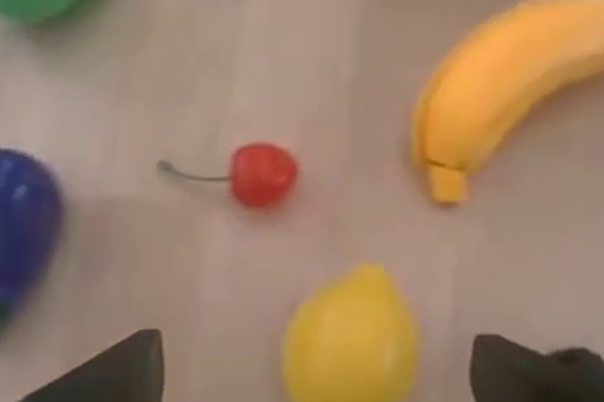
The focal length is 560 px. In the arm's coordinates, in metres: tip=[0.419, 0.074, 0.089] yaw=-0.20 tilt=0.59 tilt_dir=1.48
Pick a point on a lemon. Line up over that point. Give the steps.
Lemon: at (351, 356)
Where the gripper would land: (316, 385)
Error right in the picture: about 0.010 m
Error up in the picture: about 0.009 m
Picture right, in the arm's axes = (cos(yaw), sin(yaw)) = (cos(-0.20), sin(-0.20)) = (0.980, -0.199)
Picture up, in the arm's axes = (-sin(yaw), cos(yaw)) = (0.199, 0.980)
Move = error right * picture right + error up * picture up = 0.010 * (0.980, -0.199) + 0.009 * (0.199, 0.980) = (0.012, 0.007) m
Target = tip + move = (0.419, 0.074) + (0.012, 0.007) = (0.431, 0.081) m
Distance to move = sqrt(0.012^2 + 0.007^2) = 0.014 m
Lined up to begin with (within 0.02 m)? 0.014 < 0.02, so yes
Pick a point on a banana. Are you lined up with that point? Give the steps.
Banana: at (515, 75)
Where the gripper would land: (316, 385)
Error right in the picture: about 0.069 m
Error up in the picture: about 0.105 m
Picture right, in the arm's axes = (cos(yaw), sin(yaw)) = (cos(-0.20), sin(-0.20)) = (0.980, -0.199)
Picture up, in the arm's axes = (-sin(yaw), cos(yaw)) = (0.199, 0.980)
Move = error right * picture right + error up * picture up = 0.069 * (0.980, -0.199) + 0.105 * (0.199, 0.980) = (0.089, 0.089) m
Target = tip + move = (0.419, 0.074) + (0.089, 0.089) = (0.508, 0.163) m
Distance to move = sqrt(0.089^2 + 0.089^2) = 0.126 m
Lined up (within 0.02 m)? 0.126 >= 0.02, so no
